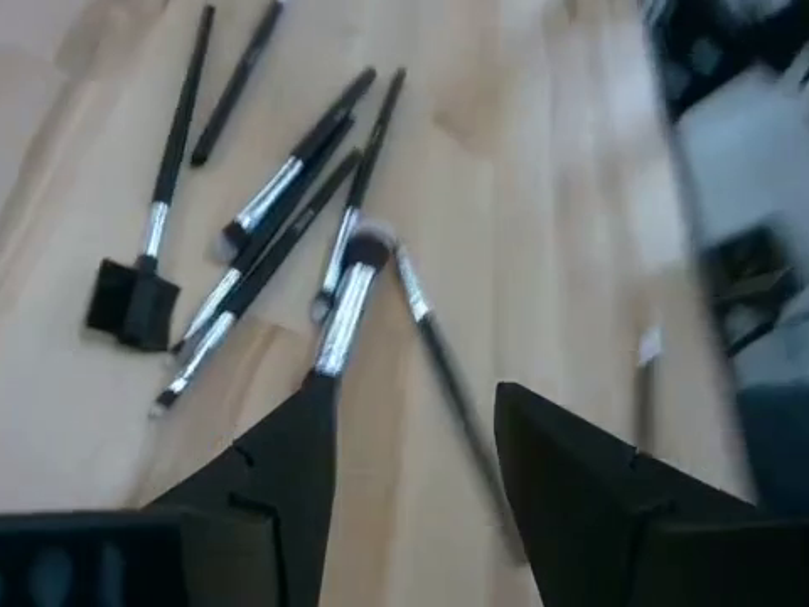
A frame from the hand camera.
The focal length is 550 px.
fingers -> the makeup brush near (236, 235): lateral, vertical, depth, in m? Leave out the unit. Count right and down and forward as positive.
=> -0.06, -0.01, 0.09
